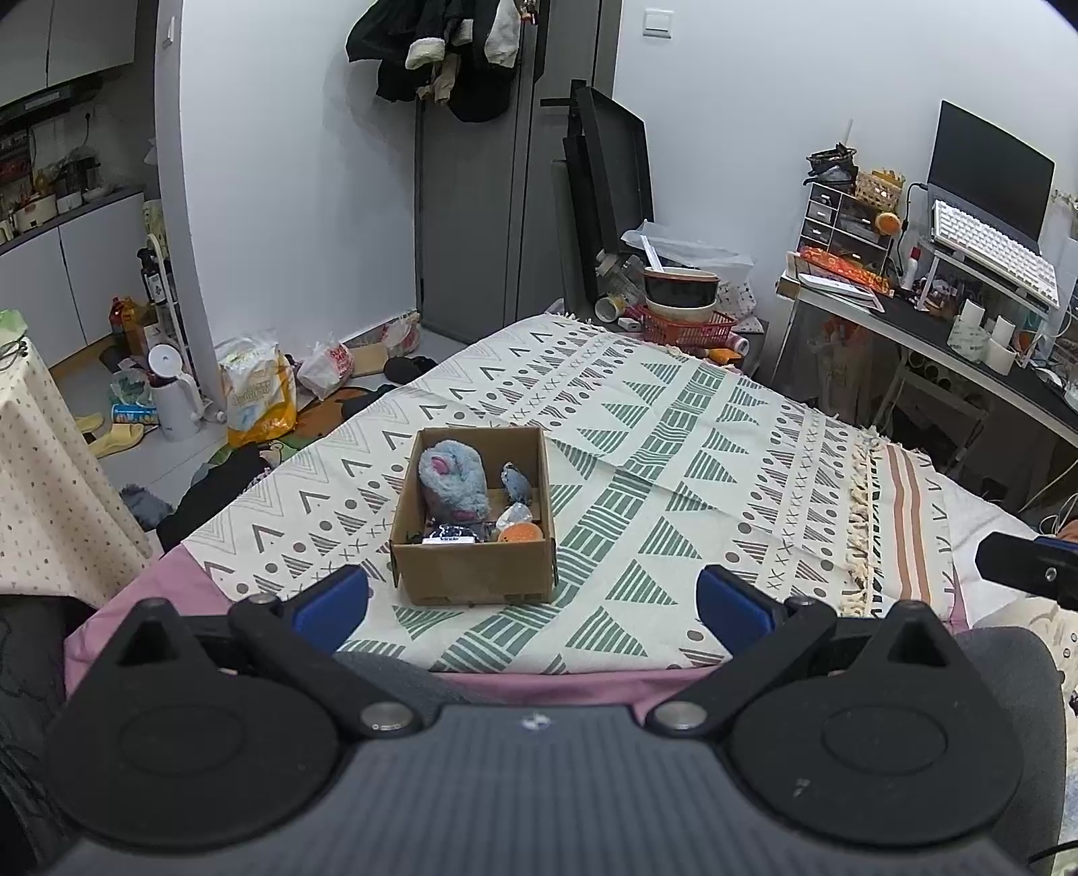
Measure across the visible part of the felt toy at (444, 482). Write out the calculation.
Real size ≈ 7.2 cm
Opposite edges: (422, 486), (484, 477)
Size in pixels = sqrt((484 - 422)^2 + (486 - 477)^2) = 63 px
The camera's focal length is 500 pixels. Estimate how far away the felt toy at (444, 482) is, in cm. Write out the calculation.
Depth = focal length * real size / size in pixels = 500 * 7.2 / 63 = 57.1 cm
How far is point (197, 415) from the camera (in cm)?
136.0
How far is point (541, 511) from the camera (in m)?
0.577
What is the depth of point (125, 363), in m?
1.571
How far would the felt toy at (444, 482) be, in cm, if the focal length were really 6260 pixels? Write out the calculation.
Depth = focal length * real size / size in pixels = 6260 * 7.2 / 63 = 715.4 cm
